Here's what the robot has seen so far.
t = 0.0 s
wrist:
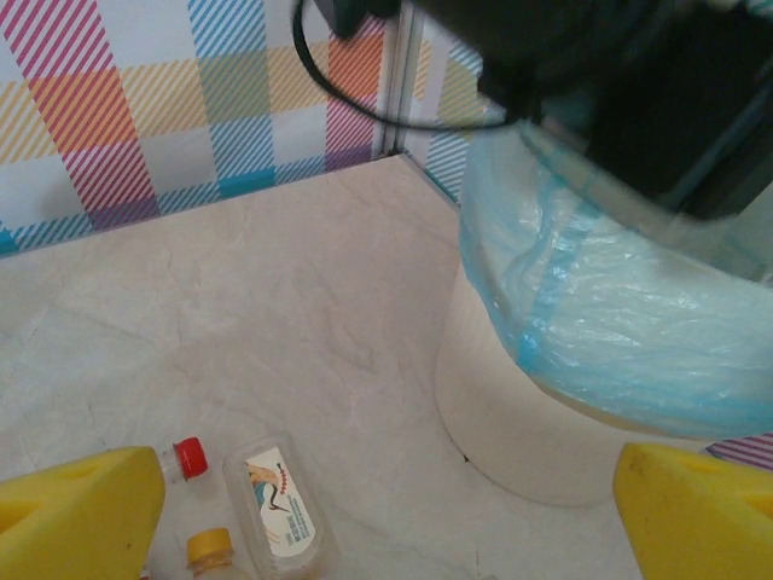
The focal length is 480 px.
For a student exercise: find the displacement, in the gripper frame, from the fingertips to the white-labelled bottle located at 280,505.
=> Left by 7.4cm, down by 21.4cm, forward by 16.8cm
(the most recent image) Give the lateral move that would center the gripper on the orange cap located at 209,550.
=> Left by 12.1cm
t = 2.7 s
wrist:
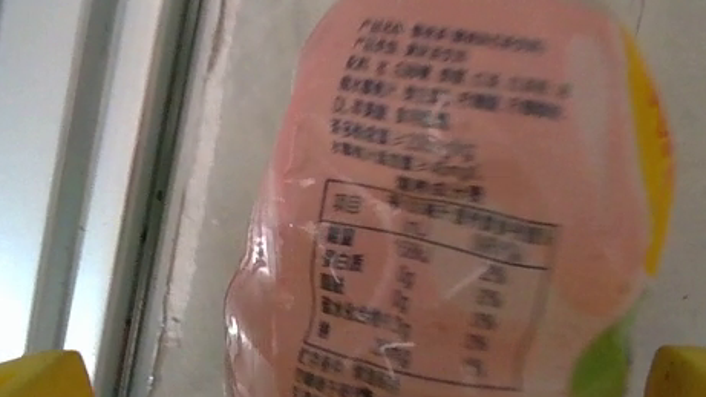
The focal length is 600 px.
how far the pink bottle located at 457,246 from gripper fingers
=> 3.2cm
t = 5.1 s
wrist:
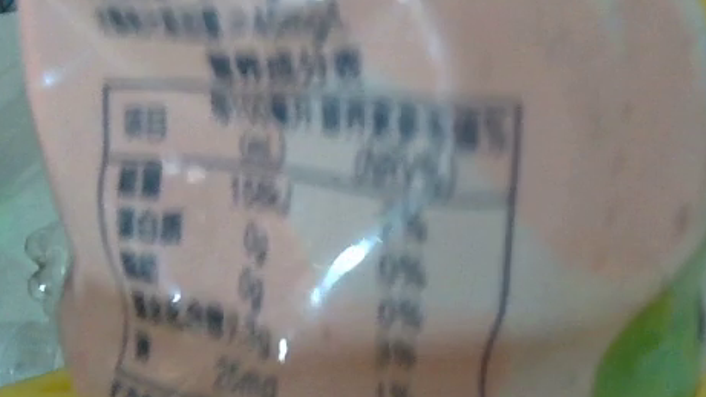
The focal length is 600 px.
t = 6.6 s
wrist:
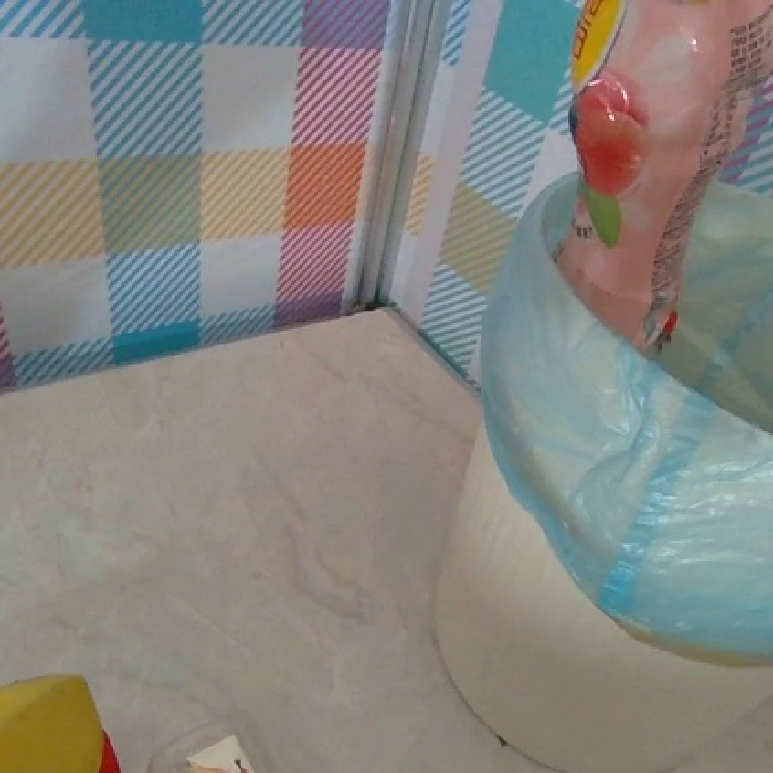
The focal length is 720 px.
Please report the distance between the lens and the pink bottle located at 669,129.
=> 25.1cm
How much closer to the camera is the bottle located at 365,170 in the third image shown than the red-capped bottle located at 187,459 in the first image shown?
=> 31.4cm
